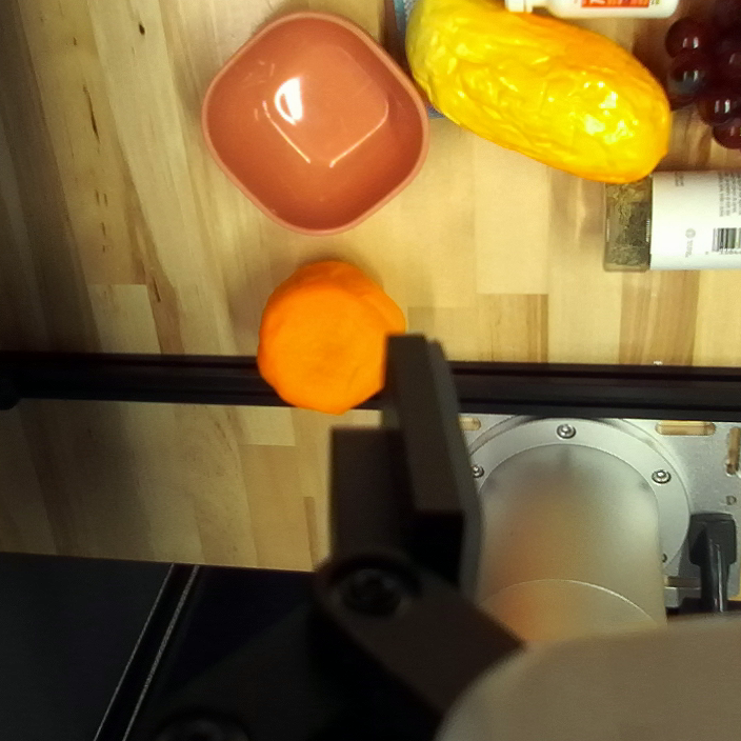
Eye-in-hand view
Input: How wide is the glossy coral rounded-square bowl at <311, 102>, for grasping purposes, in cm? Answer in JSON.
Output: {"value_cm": 9.2}
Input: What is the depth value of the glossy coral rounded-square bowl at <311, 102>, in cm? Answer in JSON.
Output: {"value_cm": 51.4}
